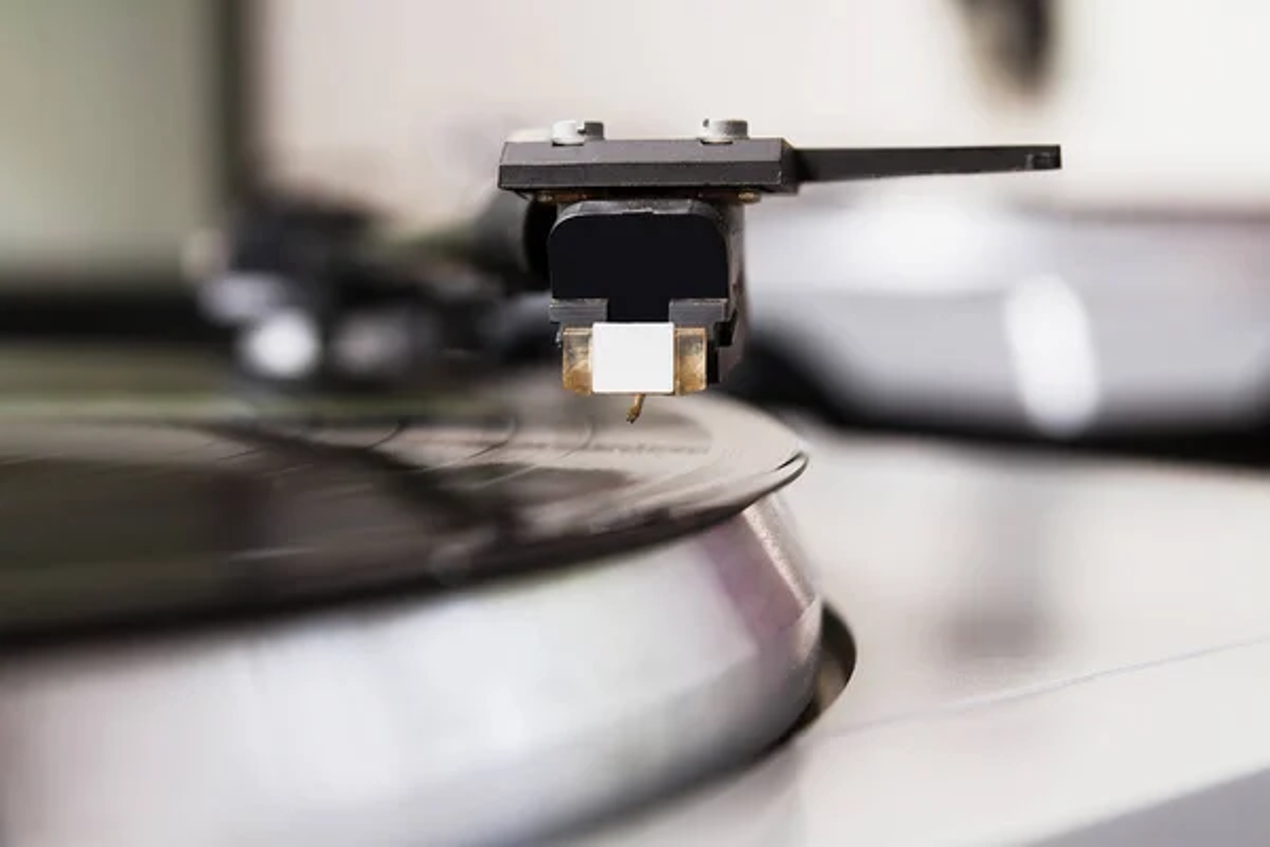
**How much distance lies between the black plastic part at 744,164 and pixel 225,651, point to point?**
The distance is about 6.0 centimeters.

**In three-dimensional space, how far apart are pixel 483,629 and pixel 85,689?**
Best guess: 2.9 centimeters.

**Give me the depth of the black plastic part at 744,164.**
17.4 centimeters, roughly.

